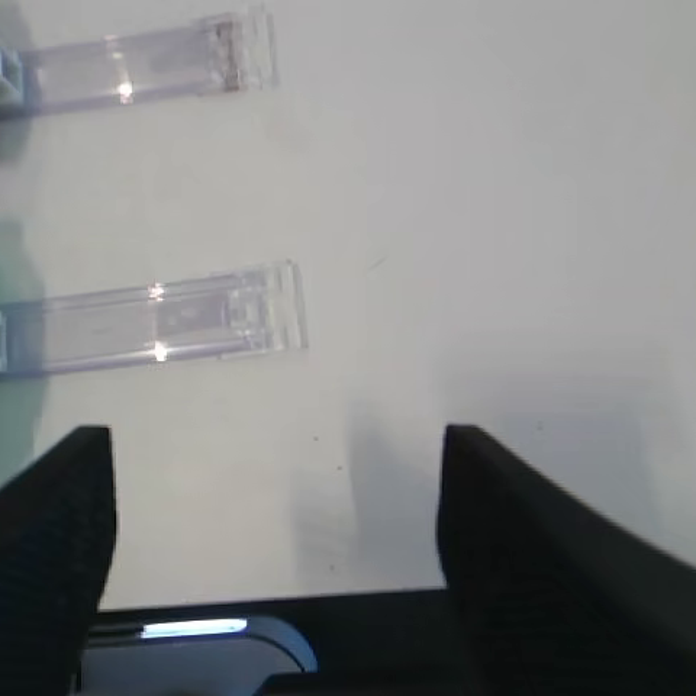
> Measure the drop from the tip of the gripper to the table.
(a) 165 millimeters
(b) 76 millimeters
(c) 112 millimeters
a
